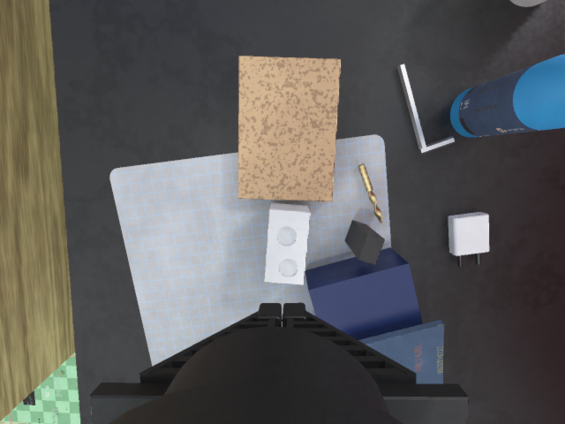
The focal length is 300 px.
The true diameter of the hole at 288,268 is 0.019 metres.
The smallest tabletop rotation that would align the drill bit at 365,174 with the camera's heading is 25°.
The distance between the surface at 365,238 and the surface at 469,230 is 0.126 metres.
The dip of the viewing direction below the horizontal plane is 80°.
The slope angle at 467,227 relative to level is 0°.
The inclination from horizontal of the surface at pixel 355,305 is 0°.
